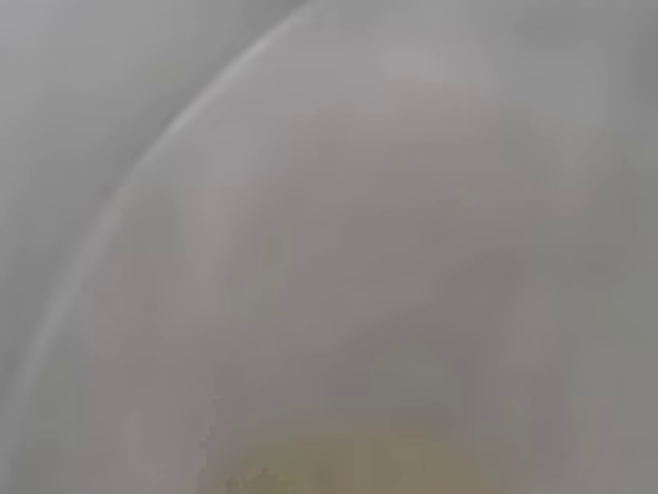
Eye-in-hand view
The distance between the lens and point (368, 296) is 24.2cm.
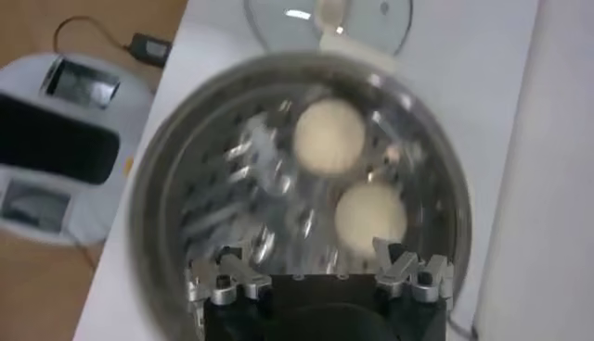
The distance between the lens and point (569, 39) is 53.9cm.
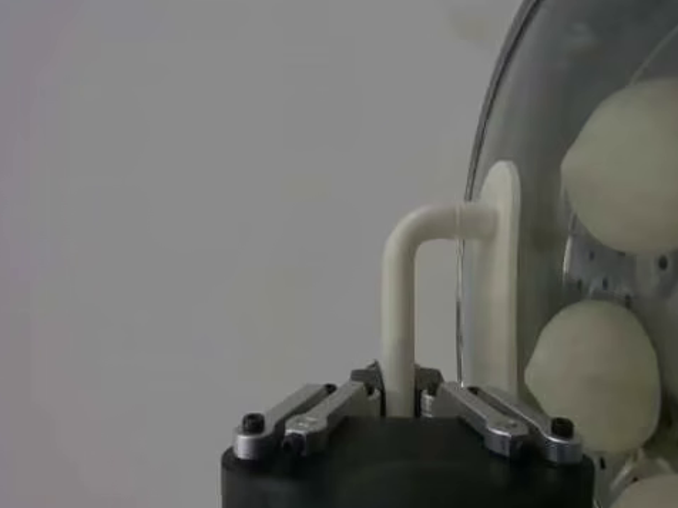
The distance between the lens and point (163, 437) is 50.9cm.
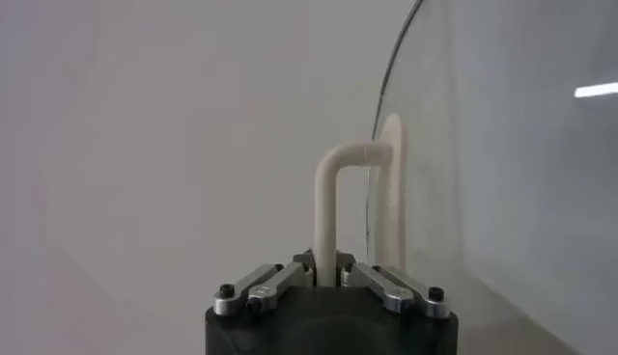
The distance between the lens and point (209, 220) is 59.3cm.
